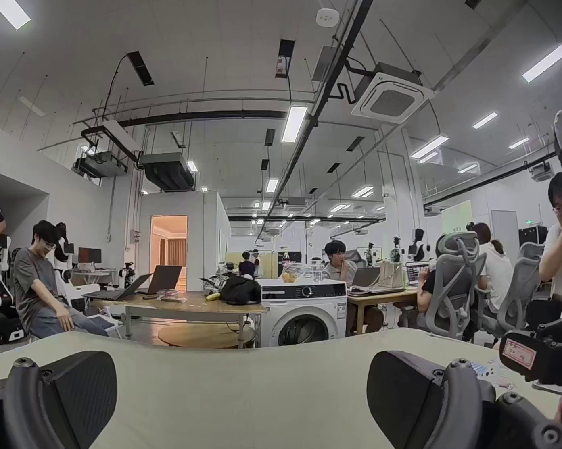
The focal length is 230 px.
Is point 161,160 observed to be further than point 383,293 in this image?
Yes

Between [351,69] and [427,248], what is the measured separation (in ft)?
10.979

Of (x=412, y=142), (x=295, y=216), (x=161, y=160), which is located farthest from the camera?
(x=295, y=216)

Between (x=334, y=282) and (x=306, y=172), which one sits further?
(x=306, y=172)

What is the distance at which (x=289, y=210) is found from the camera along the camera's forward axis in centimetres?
950.2

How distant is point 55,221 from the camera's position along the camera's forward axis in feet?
10.427

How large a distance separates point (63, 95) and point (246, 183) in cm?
717.6

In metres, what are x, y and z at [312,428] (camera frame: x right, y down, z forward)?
(0.102, 0.480, 0.404)

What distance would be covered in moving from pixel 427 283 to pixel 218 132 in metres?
7.200

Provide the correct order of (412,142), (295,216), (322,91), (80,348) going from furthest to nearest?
1. (295,216)
2. (412,142)
3. (322,91)
4. (80,348)

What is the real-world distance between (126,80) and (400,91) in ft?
18.712

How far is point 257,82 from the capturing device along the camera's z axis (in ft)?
16.313

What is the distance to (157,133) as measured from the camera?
6.328m

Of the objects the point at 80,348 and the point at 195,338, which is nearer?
the point at 80,348

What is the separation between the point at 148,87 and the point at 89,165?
2.467 meters

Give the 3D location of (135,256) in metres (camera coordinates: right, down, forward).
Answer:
(-4.031, 0.877, 5.493)

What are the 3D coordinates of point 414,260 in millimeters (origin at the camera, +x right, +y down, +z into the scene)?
(2652, 645, 4053)

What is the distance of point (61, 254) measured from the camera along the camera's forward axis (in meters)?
2.350

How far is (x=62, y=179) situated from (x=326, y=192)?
361.85 inches

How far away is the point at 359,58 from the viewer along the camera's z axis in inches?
154.37

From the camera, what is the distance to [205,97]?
5.175 meters

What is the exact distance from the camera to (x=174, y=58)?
149.60 inches

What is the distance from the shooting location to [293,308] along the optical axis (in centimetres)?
140.7
